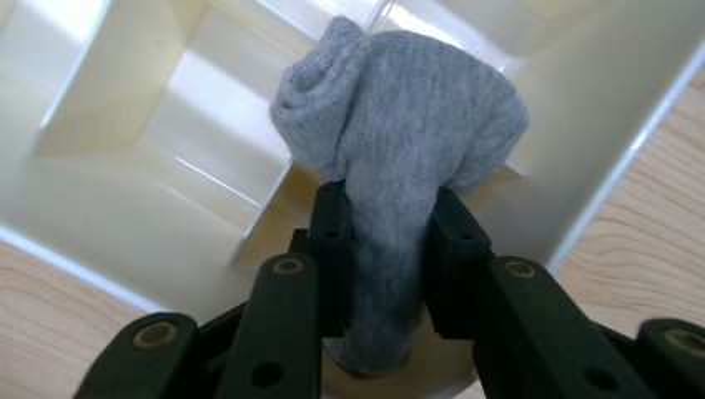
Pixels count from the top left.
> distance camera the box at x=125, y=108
4.7 inches
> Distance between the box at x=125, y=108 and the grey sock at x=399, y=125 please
3.7 inches
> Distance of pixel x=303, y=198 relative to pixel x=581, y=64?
4.1 inches
